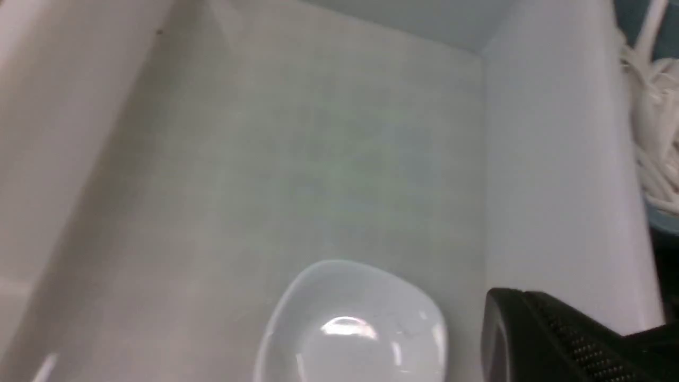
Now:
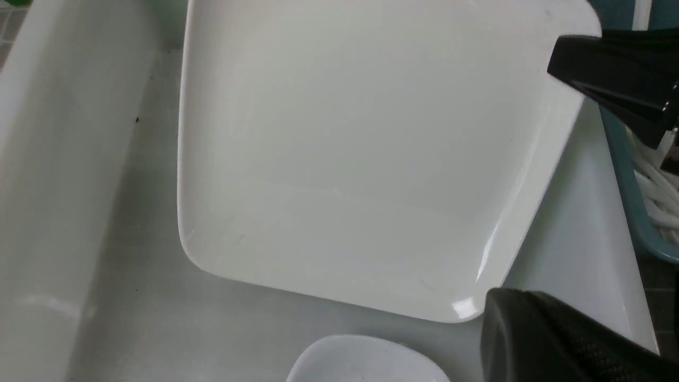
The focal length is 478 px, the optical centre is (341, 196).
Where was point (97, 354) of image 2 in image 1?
[92, 242]
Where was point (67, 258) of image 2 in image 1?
[76, 135]
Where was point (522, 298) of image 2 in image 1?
on the gripper
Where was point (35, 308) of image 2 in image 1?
[41, 172]
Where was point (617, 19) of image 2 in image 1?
[629, 16]
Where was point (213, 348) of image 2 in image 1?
[214, 254]
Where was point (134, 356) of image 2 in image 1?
[131, 249]
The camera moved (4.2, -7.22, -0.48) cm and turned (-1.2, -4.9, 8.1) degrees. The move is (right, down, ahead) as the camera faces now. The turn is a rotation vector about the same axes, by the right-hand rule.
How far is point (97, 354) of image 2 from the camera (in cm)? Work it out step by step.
Same point in image 1: (92, 242)
Lens distortion: small
Without the rotation = (92, 242) rotated by (1.2, 4.9, -8.1) degrees = (150, 261)
Disparity in y = 261 − 354 = -93 px
Pixels from centre = 261 − 196 = 65 px
Depth = (focal length × move down − pixels from centre × move ahead) ÷ disparity = (478 × (-7.22) − 65 × (-0.48)) ÷ (-93) = (-3451.16 − (-31.2)) ÷ (-93) = -3419.96 ÷ (-93) = 36.8 cm
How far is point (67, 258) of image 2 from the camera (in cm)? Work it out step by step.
Same point in image 1: (76, 135)
Lens distortion: small
Without the rotation = (76, 135) rotated by (1.2, 4.9, -8.1) degrees = (120, 161)
Disparity in y = 161 − 258 = -97 px
Pixels from centre = 161 − 196 = -35 px
Depth = (focal length × move down − pixels from centre × move ahead) ÷ disparity = (478 × (-7.22) − (-35) × (-0.48)) ÷ (-97) = (-3451.16 − 16.8) ÷ (-97) = -3467.96 ÷ (-97) = 35.8 cm
